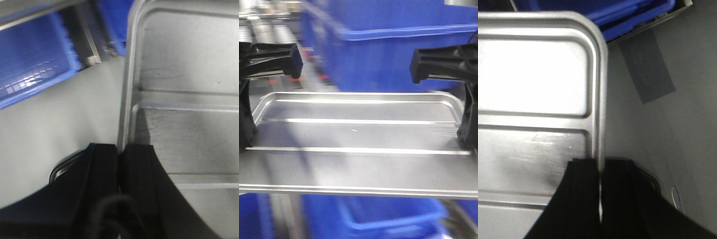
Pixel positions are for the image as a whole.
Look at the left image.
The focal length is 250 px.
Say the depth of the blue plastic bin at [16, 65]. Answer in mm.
It's 931 mm away.
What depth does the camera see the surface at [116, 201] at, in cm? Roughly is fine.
Estimated at 9 cm.
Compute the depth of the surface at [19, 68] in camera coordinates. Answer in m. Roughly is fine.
It's about 0.94 m away.
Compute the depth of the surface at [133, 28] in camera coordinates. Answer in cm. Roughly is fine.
Depth: 13 cm.
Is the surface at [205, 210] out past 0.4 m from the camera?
No.
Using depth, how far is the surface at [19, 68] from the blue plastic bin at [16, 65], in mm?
I'd say 16 mm.
